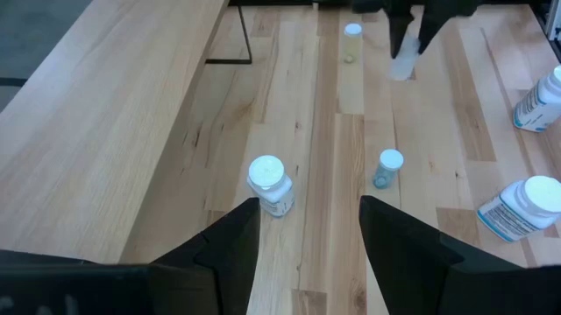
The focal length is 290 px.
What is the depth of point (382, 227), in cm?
8.6
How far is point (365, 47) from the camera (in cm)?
52.0
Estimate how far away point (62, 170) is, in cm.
25.2
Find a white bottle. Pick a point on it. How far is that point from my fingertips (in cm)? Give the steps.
Where the fingertips would meet: pixel (309, 210), depth ≈ 11.0 cm
White bottle: pixel (522, 210), depth ≈ 28.5 cm
Ahead = object depth − fingertip depth = 28.5 − 11.0 = 17.5 cm
Right of the fingertips ≈ 23.3 cm
Down from the fingertips ≈ 3.2 cm
Total distance = √(ahead² + right² + down²) = √(17.5² + 23.3² + 3.2²) = 29.3 cm
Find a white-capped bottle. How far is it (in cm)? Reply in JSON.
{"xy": [538, 108], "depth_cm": 36.9}
